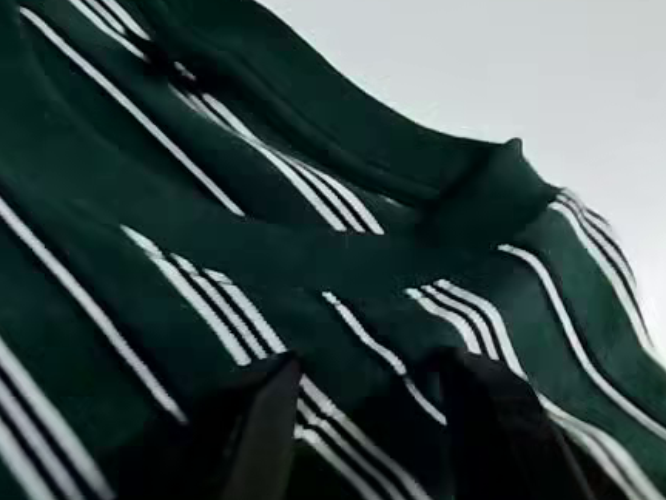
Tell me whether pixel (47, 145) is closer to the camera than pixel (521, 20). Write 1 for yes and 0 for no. 1
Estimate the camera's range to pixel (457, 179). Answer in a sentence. Seen from the camera, pixel (457, 179) lies at a depth of 13.4cm.
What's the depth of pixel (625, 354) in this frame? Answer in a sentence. Looking through the camera, pixel (625, 354) is about 10.8cm away.
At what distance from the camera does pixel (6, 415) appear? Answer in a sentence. Looking through the camera, pixel (6, 415) is about 7.7cm away.
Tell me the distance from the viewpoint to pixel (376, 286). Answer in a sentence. The estimated depth of pixel (376, 286) from the camera is 11.1cm.
